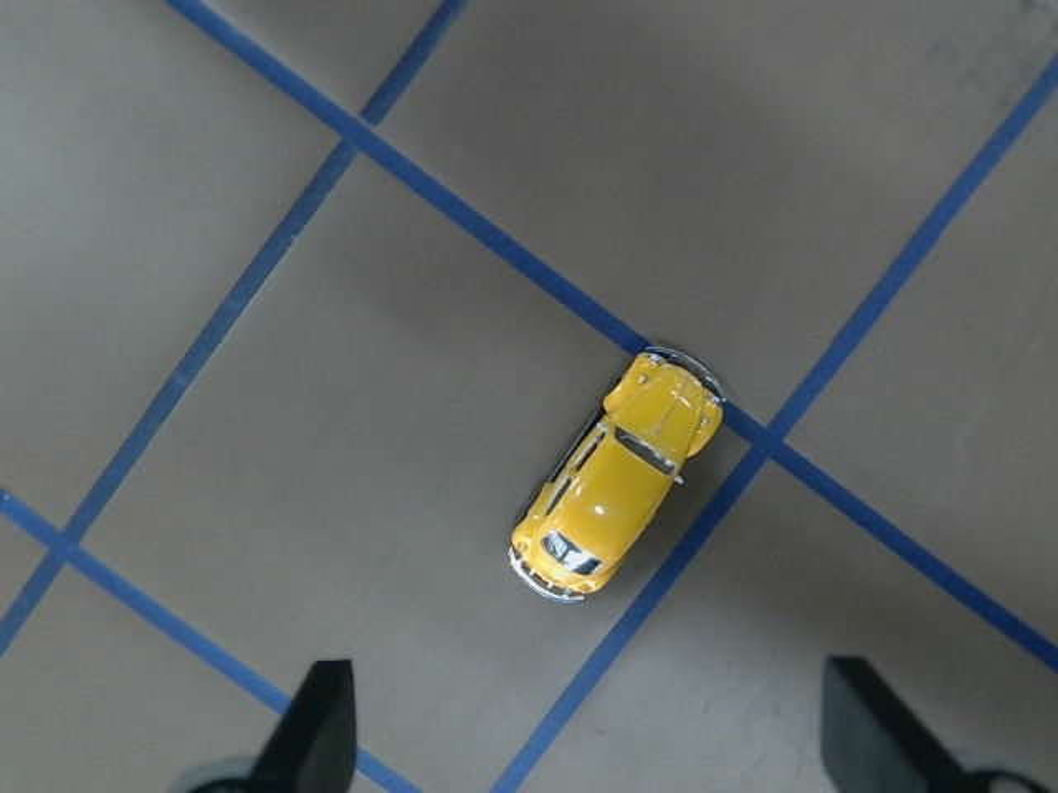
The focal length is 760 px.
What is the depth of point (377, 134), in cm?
35.5
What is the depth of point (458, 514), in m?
0.367
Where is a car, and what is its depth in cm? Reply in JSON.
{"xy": [658, 417], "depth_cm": 33.2}
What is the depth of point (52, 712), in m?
0.373
